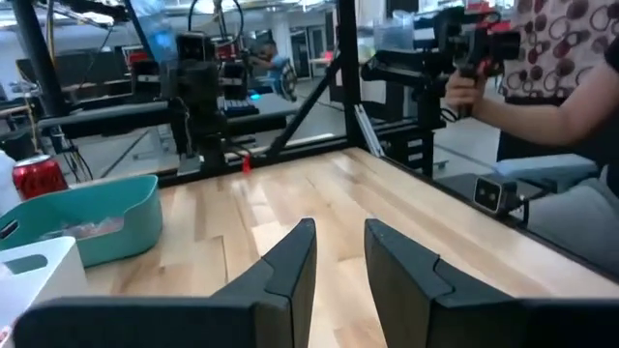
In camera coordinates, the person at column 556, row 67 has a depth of 199 cm.
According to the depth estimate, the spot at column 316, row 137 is 87 cm from the camera.
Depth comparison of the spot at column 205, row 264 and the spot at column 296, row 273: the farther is the spot at column 205, row 264.
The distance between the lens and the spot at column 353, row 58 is 74 cm.
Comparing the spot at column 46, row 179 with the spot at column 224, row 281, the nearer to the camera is the spot at column 224, row 281.
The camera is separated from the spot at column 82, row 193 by 52 cm.
